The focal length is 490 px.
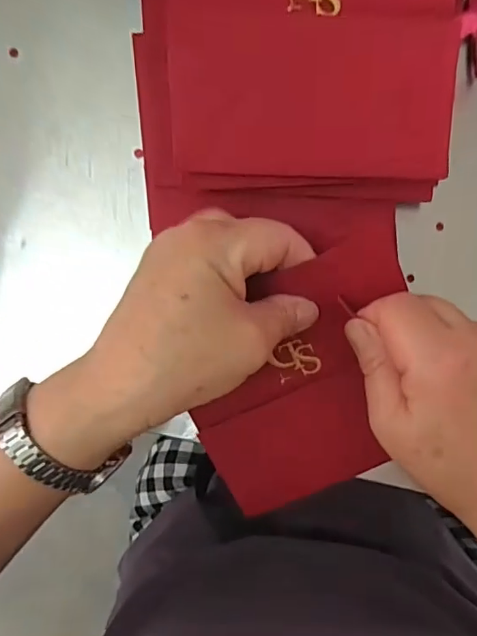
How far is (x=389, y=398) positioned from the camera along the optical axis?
0.219m

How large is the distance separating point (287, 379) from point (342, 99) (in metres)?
0.152

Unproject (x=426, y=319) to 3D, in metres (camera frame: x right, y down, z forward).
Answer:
(0.085, 0.002, 0.212)

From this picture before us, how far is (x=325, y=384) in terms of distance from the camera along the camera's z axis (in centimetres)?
27.8

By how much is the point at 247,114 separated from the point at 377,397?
0.161 m

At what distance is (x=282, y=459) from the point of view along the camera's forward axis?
0.951 feet

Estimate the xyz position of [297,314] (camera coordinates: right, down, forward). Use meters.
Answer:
(0.031, 0.001, 0.244)

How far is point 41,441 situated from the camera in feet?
0.652

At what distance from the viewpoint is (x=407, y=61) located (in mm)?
257

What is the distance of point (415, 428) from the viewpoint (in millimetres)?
206

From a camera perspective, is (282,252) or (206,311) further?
(282,252)

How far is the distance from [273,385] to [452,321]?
0.107 m

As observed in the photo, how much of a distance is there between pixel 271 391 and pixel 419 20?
0.663 feet

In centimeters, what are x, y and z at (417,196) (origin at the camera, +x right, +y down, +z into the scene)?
(10.4, -6.7, 27.8)

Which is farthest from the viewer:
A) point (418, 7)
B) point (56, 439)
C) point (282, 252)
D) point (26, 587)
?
point (26, 587)

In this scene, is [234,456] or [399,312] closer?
[399,312]

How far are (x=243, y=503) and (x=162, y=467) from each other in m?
0.184

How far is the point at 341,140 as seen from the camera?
27.5 cm

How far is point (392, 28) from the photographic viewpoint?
254 mm

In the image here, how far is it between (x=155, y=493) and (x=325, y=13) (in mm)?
389

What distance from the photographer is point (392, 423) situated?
0.214 meters

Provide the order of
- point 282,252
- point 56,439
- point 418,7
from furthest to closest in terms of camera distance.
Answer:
point 418,7 → point 282,252 → point 56,439

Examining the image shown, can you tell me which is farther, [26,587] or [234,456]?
[26,587]
